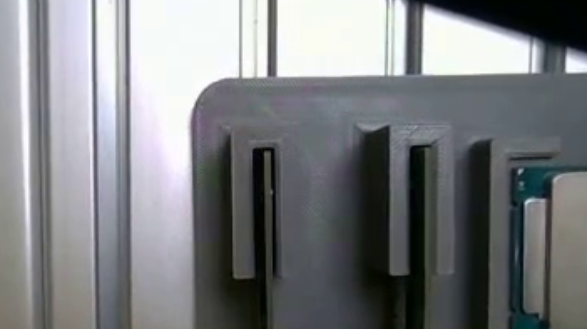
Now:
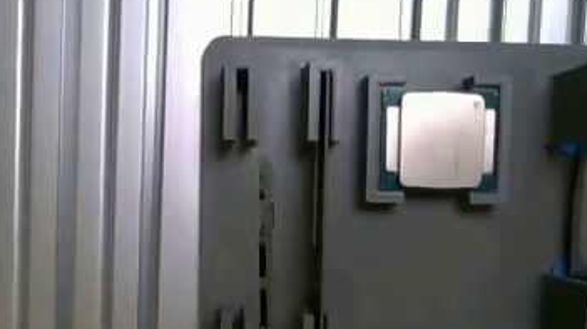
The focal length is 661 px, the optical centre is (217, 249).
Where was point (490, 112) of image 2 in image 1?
out of view
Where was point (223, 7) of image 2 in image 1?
[225, 22]
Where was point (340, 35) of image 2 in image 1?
[429, 64]
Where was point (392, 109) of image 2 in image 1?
[533, 203]
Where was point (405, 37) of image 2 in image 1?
[543, 65]
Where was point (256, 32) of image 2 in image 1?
[283, 68]
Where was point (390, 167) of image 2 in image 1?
[530, 306]
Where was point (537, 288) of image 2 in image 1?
out of view
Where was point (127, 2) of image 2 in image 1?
[60, 24]
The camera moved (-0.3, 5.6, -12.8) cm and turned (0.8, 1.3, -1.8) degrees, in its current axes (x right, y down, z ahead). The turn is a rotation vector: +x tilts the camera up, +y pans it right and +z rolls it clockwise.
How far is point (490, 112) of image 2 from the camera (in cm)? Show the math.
Same point in image 1: out of view, so can't triangulate
Depth by eye ≈ 29.3 cm
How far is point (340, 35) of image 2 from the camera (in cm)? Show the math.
Same point in image 1: (429, 64)
Lens distortion: small
Corrected for the turn = (429, 64) rotated by (-0.8, -1.3, 1.8) degrees = (417, 82)
Disparity in x = 417 - 340 = 77 px
Pixels from centre = 417 - 217 = 200 px
Depth = (focal length × move right - pixels from centre × move ahead) / disparity = (661 × (-0.3) - 200 × (-12.8)) / 77 = (-198.3 - (-2560)) / 77 = 2361.7 / 77 = 30.7 cm
